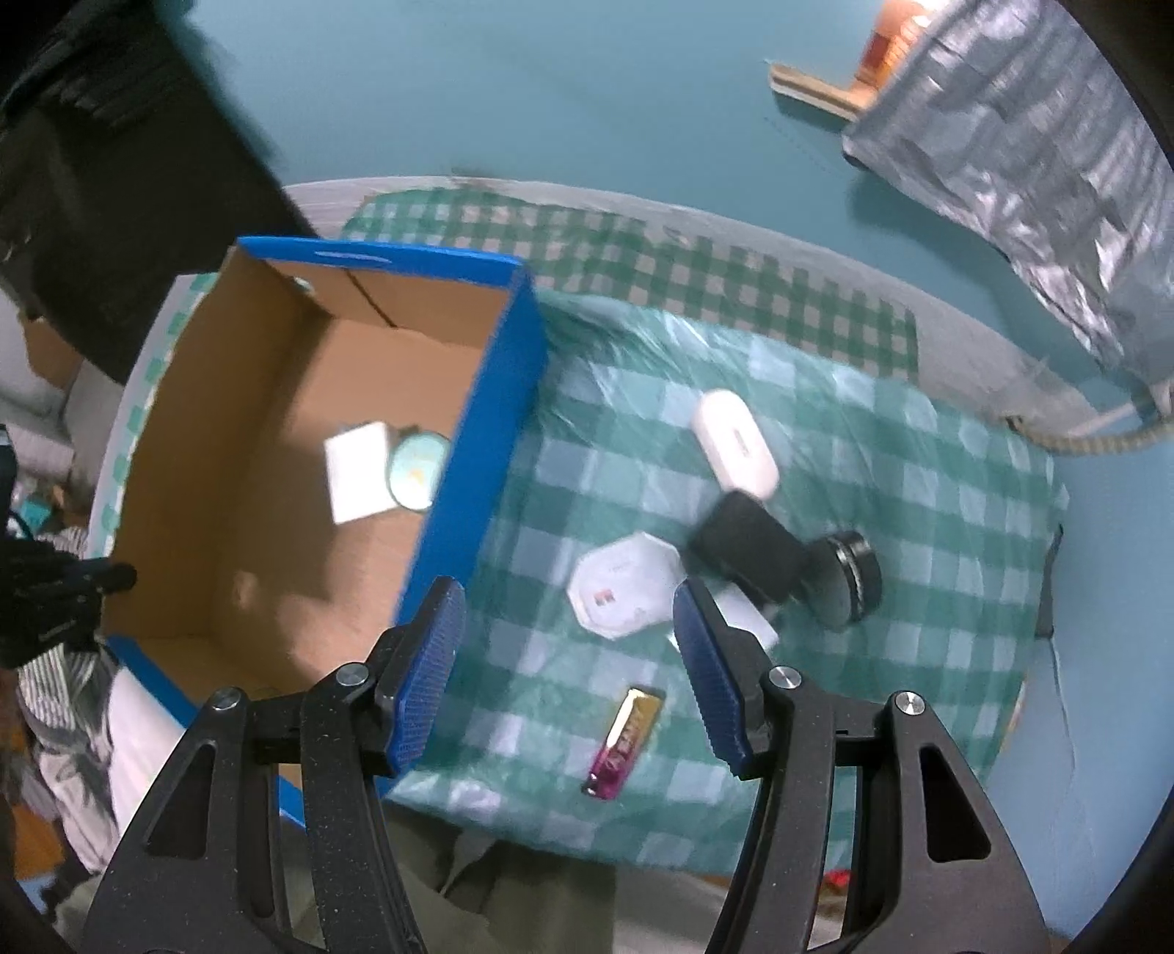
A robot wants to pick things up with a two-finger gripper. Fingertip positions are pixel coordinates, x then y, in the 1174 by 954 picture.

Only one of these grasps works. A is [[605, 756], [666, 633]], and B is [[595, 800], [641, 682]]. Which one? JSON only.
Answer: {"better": "B", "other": "finger_hits_object"}

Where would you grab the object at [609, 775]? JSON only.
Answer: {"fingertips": [[585, 797], [656, 688]]}

